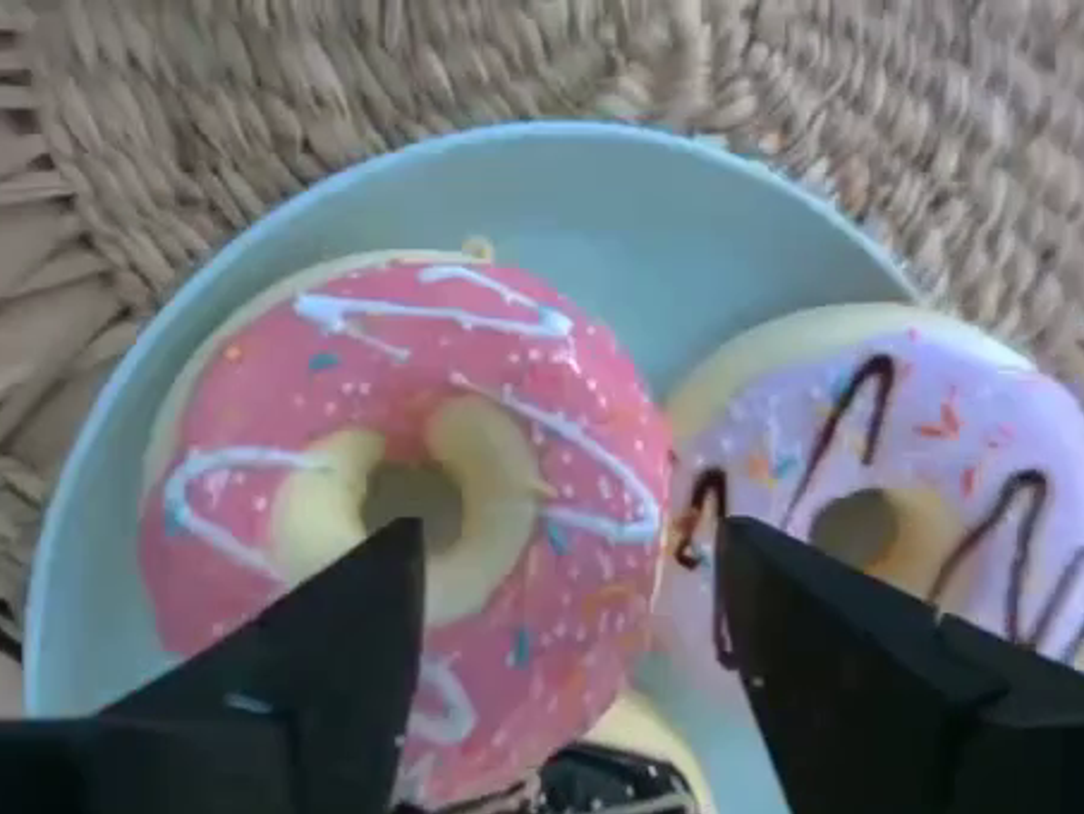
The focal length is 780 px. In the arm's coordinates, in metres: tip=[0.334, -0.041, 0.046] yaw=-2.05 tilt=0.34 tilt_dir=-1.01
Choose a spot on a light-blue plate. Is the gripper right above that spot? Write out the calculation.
Light-blue plate: at (92, 611)
Spot straight below the gripper: (585, 555)
Error right in the picture ≈ -0.075 m
Error up in the picture ≈ -0.013 m
Picture right, in the arm's axes = (cos(yaw), sin(yaw)) = (cos(-2.05), sin(-2.05)) = (-0.461, -0.887)
Picture up, in the arm's axes = (-sin(yaw), cos(yaw)) = (0.887, -0.461)
Move = error right × picture right + error up × picture up = -0.075 × (-0.461, -0.887) + (-0.013) × (0.887, -0.461) = (0.023, 0.073) m
Goal = tip + move = (0.334, -0.041) + (0.023, 0.073) = (0.357, 0.032) m
Distance to move = √(0.023² + 0.073²) = 0.077 m
Lined up (within 0.02 m)? 0.077 ≥ 0.02, so no
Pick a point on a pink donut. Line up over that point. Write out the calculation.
Pink donut: at (558, 570)
Spot straight below the gripper: (585, 555)
Error right in the picture ≈ -0.004 m
Error up in the picture ≈ -0.002 m
Picture right, in the arm's axes = (cos(yaw), sin(yaw)) = (cos(-2.05), sin(-2.05)) = (-0.461, -0.887)
Picture up, in the arm's axes = (-sin(yaw), cos(yaw)) = (0.887, -0.461)
Move = error right × picture right + error up × picture up = -0.004 × (-0.461, -0.887) + (-0.002) × (0.887, -0.461) = (0.000, 0.004) m
Goal = tip + move = (0.334, -0.041) + (0.000, 0.004) = (0.334, -0.037) m
Distance to move = √(0.000² + 0.004²) = 0.004 m
Lined up before moving (within 0.02 m)? 0.004 < 0.02, so yes
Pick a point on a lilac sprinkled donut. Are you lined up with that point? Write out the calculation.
Lilac sprinkled donut: at (903, 518)
Spot straight below the gripper: (585, 555)
Error right in the picture ≈ 0.062 m
Error up in the picture ≈ 0.001 m
Picture right, in the arm's axes = (cos(yaw), sin(yaw)) = (cos(-2.05), sin(-2.05)) = (-0.461, -0.887)
Picture up, in the arm's axes = (-sin(yaw), cos(yaw)) = (0.887, -0.461)
Move = error right × picture right + error up × picture up = 0.062 × (-0.461, -0.887) + 0.001 × (0.887, -0.461) = (-0.028, -0.055) m
Goal = tip + move = (0.334, -0.041) + (-0.028, -0.055) = (0.306, -0.096) m
Distance to move = √((-0.028)² + (-0.055)²) = 0.062 m
Lined up (within 0.02 m)? 0.062 ≥ 0.02, so no
